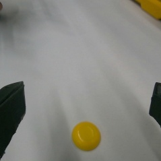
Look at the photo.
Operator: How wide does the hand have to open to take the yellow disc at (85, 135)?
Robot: Around 29 mm, I'd say.
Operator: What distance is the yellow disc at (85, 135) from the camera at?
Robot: Approximately 147 mm.
